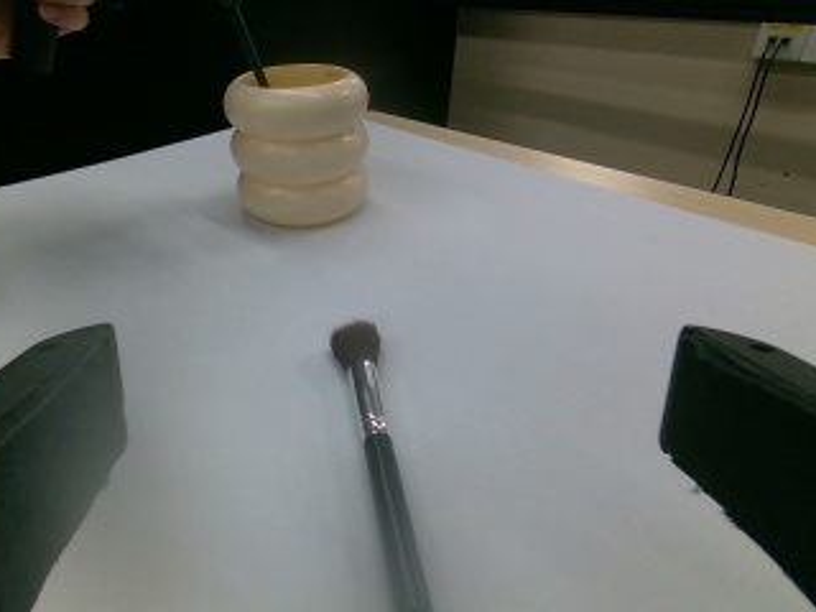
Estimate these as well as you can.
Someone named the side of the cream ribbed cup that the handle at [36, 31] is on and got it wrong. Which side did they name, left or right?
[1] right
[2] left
1
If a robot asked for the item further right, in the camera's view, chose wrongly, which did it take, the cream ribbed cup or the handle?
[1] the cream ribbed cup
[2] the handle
2
